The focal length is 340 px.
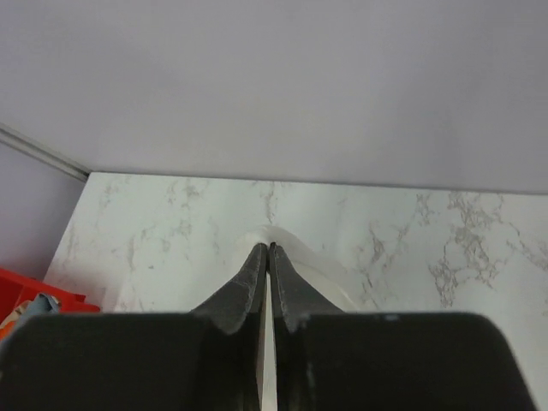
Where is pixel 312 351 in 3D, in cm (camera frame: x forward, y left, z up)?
(3.2, -0.4, -1.4)

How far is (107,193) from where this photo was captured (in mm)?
703

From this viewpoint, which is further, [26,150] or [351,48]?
[26,150]

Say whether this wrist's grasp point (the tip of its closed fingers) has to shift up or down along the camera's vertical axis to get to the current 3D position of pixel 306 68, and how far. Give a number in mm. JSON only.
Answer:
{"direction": "up", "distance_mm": 133}

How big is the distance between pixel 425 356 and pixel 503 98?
0.28 metres

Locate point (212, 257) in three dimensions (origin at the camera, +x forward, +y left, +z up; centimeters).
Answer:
(51.9, 9.3, -7.9)

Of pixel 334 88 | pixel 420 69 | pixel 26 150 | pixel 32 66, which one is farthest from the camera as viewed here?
pixel 26 150

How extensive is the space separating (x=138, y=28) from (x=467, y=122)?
288 millimetres

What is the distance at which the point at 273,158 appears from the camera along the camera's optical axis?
0.46 metres

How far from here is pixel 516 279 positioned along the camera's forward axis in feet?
1.12

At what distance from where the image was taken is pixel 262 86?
31.0 cm

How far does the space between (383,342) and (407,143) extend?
337 mm

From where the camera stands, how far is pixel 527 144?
0.942 feet

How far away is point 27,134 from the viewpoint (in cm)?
65.0

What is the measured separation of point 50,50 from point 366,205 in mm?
400

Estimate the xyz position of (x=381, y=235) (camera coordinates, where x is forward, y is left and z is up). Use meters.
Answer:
(0.418, -0.136, -0.036)

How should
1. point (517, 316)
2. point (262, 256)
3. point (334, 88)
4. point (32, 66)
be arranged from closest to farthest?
point (262, 256) → point (334, 88) → point (517, 316) → point (32, 66)

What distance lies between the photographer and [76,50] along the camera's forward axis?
0.33 meters

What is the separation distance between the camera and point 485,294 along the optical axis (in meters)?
0.35

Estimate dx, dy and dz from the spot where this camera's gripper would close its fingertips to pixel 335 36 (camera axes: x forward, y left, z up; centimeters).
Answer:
(8.3, -4.6, 14.0)

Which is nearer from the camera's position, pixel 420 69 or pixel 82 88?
pixel 420 69

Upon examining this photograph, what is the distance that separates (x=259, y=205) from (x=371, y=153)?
0.20 m

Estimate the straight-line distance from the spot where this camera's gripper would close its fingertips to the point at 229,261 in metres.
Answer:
0.36

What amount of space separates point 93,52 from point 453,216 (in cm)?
42.5

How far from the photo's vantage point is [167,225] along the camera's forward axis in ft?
1.93

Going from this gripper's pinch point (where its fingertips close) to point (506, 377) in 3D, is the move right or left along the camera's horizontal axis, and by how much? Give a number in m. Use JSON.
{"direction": "right", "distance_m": 0.023}

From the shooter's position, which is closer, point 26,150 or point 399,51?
point 399,51
